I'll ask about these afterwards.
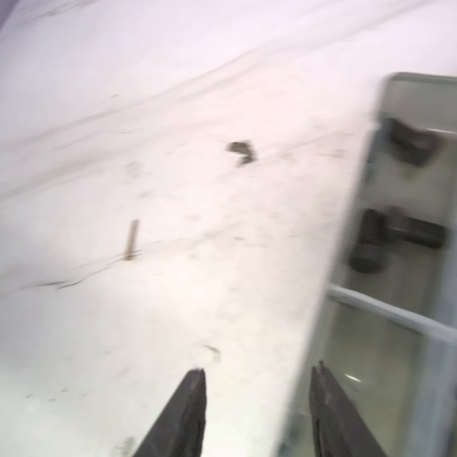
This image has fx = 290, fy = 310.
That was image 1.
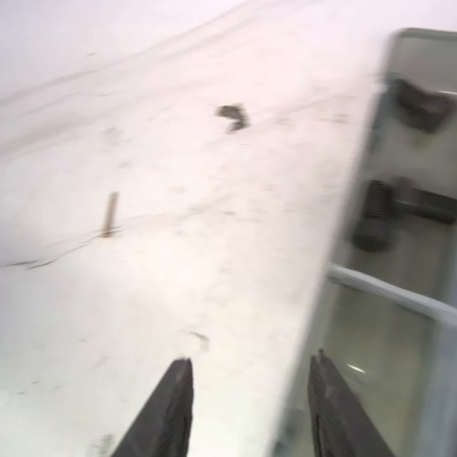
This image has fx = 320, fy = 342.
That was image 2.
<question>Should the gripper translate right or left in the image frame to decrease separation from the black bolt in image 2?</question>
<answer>right</answer>
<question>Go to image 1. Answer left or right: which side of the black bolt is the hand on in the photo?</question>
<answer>left</answer>
